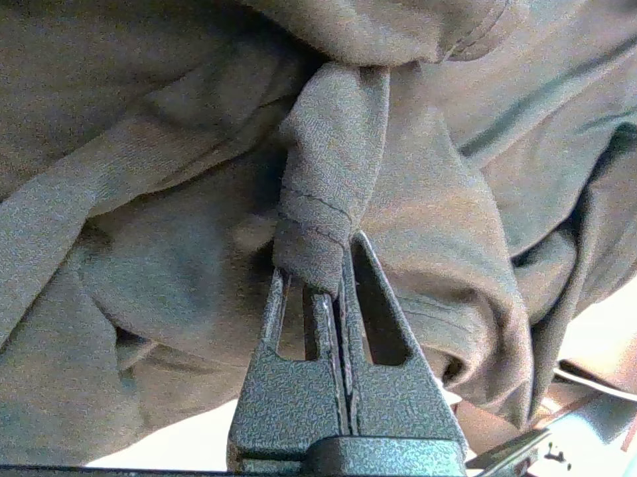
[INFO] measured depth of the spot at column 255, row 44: 13.1 centimetres
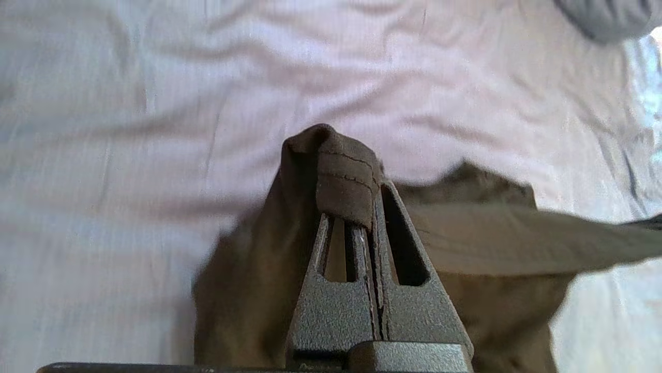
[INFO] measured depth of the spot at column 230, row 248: 26.4 centimetres
